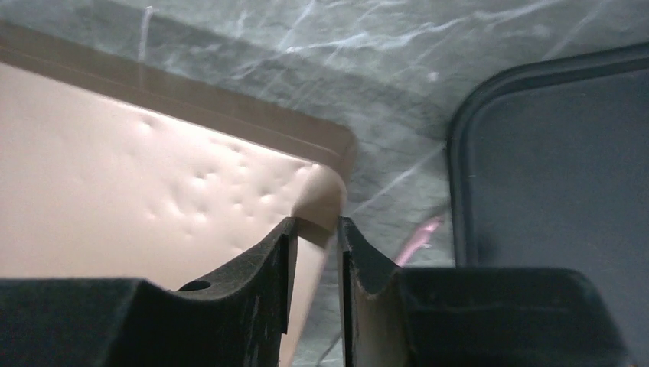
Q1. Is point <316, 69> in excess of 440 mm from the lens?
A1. No.

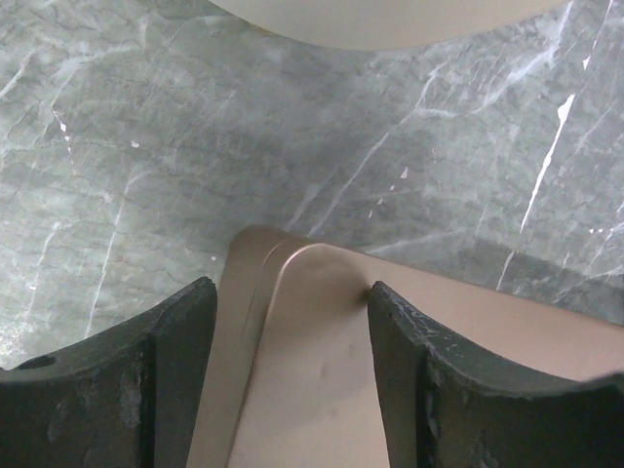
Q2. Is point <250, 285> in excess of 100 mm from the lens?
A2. Yes.

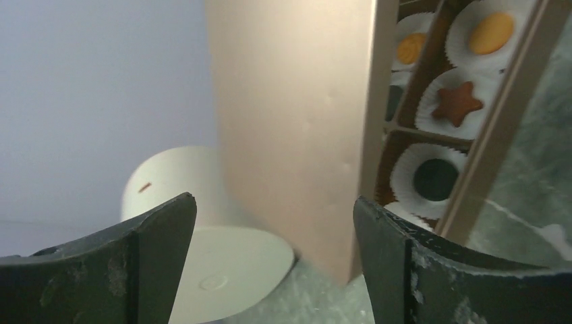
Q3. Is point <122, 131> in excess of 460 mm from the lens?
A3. Yes.

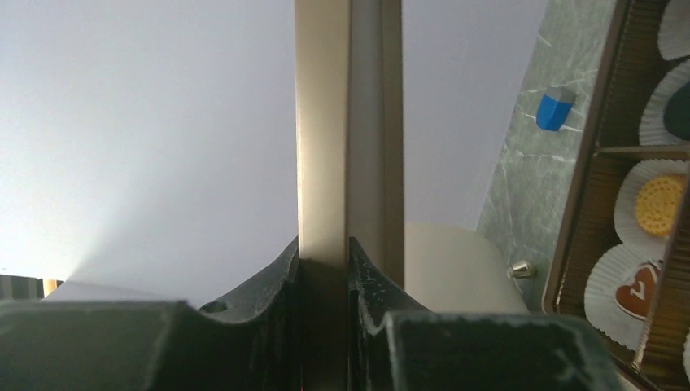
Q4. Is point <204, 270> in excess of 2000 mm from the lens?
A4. No.

